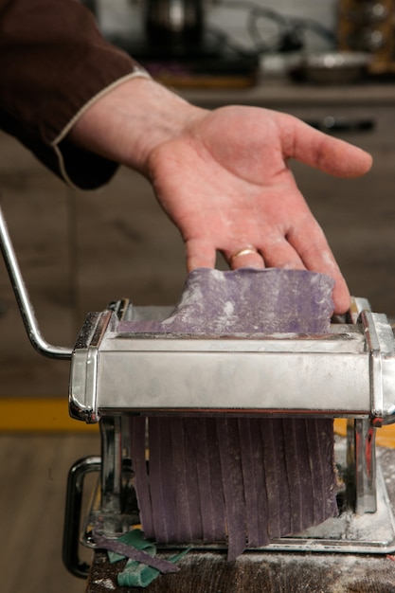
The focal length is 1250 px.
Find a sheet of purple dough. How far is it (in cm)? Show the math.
Pixel: (246, 448)
Endpoints: (235, 556), (255, 272)
Size in pixels = √((255 - 235)² + (556 - 272)²) = 285 px
Actual size ≈ 20.0 cm
Distance from the camera = focal length · actual size / size in pixels = 1250 · 20.0 / 285 = 87.7 cm
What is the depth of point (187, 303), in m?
0.881
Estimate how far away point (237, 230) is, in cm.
105.6
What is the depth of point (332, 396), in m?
0.778
